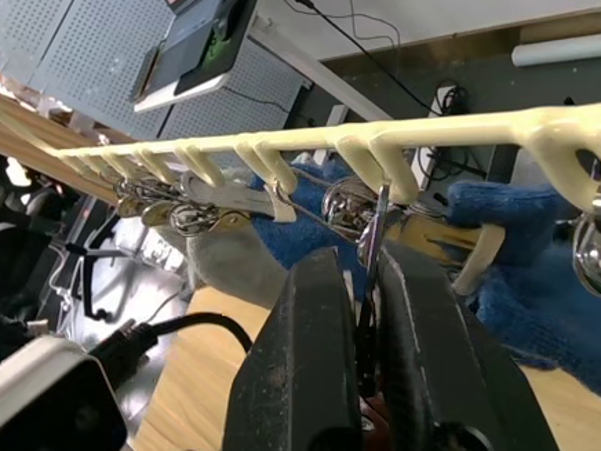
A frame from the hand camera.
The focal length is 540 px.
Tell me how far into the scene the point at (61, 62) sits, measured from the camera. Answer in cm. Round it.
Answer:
about 162 centimetres
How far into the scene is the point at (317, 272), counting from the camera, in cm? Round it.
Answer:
about 8 centimetres
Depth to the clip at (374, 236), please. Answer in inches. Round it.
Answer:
about 4 inches
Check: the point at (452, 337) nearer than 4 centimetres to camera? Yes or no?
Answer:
no
